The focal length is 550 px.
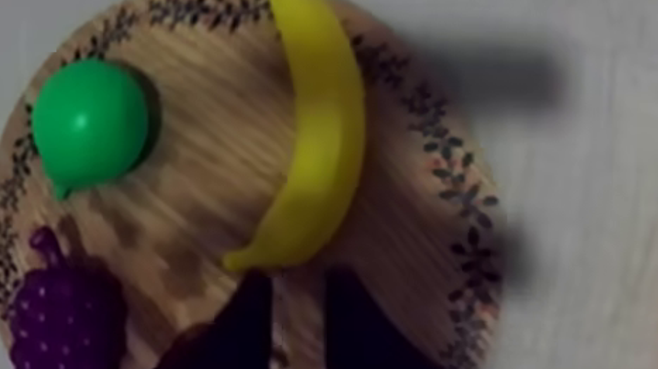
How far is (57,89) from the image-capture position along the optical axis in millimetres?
238

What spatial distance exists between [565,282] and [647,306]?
0.169 feet

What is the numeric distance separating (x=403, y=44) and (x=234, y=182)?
0.363 feet

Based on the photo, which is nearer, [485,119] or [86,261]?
[485,119]

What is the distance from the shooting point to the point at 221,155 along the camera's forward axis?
283 mm

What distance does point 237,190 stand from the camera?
0.281m

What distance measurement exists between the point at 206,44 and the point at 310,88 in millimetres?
80

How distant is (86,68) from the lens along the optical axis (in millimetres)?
245

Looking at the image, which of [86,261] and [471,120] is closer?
[471,120]

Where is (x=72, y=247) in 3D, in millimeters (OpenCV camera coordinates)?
(-151, 37, 298)

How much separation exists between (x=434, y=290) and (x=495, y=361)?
0.053 m

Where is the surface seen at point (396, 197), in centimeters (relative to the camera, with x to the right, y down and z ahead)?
(3.3, 0.6, 26.3)

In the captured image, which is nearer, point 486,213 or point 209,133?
point 486,213

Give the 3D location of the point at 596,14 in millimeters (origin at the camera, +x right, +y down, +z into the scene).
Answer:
(144, -91, 259)

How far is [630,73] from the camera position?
256 millimetres

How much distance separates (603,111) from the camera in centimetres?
25.8

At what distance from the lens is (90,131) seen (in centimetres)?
23.9

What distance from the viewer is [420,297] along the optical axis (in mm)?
260

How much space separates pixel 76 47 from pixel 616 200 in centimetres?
31.2

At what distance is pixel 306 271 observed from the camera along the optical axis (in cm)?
27.4

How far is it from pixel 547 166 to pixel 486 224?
47 mm
